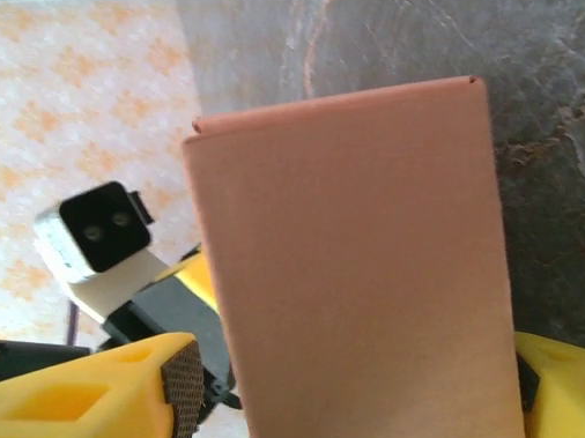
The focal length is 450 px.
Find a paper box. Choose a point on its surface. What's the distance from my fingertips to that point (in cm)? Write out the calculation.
Where the fingertips would meet: pixel (346, 352), depth ≈ 9.3 cm
Paper box: pixel (350, 267), depth ≈ 6.7 cm
Ahead = object depth - fingertip depth = 6.7 - 9.3 = -2.6 cm
Right of the fingertips ≈ 0.1 cm
Down from the fingertips ≈ -2.3 cm
Total distance = sqrt(ahead^2 + right^2 + down^2) = sqrt((-2.6)^2 + 0.1^2 + (-2.3)^2) = 3.5 cm
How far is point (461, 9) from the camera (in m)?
0.12
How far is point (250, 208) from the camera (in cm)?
6.4
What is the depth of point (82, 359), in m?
0.08
